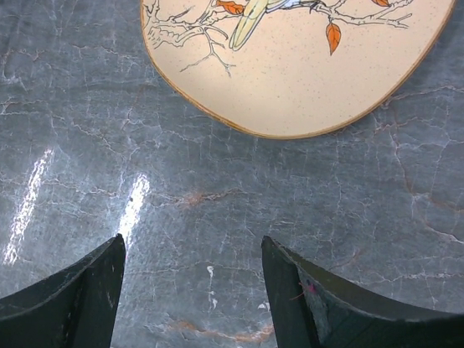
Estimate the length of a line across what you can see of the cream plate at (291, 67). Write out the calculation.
True span ≈ 16.4 cm
Edge pixels: (157, 69), (414, 69)
Apparent span = 414 - 157 = 257 px
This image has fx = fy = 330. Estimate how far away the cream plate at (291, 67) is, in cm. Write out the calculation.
Depth = focal length · true span / apparent span = 330 · 16.4 / 257 = 21.1 cm
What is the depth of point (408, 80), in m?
0.221
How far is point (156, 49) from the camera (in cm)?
23.9
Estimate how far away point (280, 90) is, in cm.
23.0
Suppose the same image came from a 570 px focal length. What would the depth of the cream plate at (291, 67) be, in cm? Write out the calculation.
Depth = focal length · true span / apparent span = 570 · 16.4 / 257 = 36.4 cm
